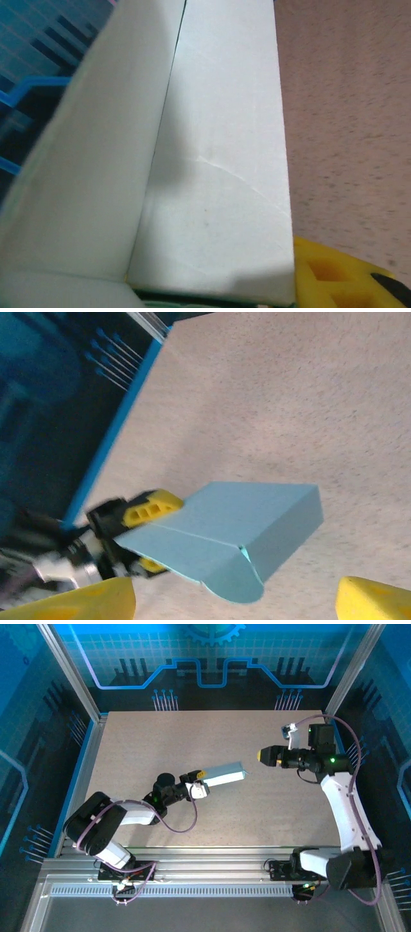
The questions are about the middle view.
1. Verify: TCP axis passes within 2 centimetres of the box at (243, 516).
No
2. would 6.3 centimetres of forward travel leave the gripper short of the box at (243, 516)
Yes
